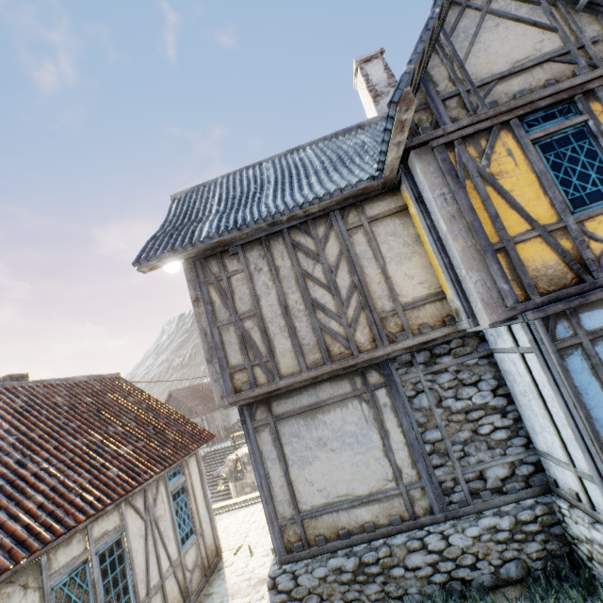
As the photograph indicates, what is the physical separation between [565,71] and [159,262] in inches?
298

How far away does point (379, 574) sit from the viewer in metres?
5.07

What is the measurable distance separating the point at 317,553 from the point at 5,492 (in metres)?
5.23

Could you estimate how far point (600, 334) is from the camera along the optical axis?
13.1ft

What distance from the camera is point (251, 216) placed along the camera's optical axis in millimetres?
5699

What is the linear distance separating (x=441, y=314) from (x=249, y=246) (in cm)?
381

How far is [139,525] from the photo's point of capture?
6113 mm

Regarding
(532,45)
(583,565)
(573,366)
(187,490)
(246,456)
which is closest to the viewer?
(573,366)

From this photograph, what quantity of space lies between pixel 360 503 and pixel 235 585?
4202mm

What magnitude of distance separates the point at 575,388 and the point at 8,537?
7.98 m

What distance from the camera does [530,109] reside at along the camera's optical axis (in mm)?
4715

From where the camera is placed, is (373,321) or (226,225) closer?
(373,321)

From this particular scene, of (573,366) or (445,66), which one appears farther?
(445,66)

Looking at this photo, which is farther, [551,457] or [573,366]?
[551,457]

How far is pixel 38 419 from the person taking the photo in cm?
670

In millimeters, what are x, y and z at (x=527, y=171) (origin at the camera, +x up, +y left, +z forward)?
(2002, -3462, 4625)

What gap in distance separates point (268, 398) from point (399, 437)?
8.47 feet

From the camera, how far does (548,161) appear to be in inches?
181

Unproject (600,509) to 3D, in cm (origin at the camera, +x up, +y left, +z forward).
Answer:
(-283, -408, 411)

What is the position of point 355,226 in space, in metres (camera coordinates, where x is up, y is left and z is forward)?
(1.43, -1.03, 5.74)

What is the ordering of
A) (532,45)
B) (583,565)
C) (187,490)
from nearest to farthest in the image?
(583,565) → (532,45) → (187,490)

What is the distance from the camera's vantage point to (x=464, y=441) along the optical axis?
17.8 feet

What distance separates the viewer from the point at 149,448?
300 inches
